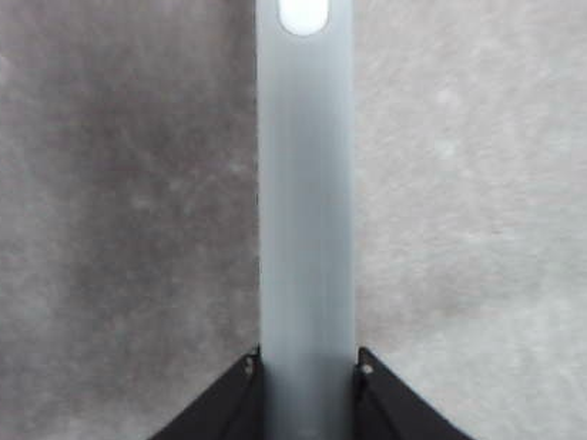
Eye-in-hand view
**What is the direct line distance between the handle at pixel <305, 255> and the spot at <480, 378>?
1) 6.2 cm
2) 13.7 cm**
2

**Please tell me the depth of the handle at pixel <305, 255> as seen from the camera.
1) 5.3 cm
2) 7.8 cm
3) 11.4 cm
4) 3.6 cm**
3

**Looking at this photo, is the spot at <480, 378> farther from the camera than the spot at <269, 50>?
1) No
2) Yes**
2

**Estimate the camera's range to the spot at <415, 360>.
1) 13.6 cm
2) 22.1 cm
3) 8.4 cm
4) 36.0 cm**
2

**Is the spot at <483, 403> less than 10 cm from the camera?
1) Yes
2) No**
2

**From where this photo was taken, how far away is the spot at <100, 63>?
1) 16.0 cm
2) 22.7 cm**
2

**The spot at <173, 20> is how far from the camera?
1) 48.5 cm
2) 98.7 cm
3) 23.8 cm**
3

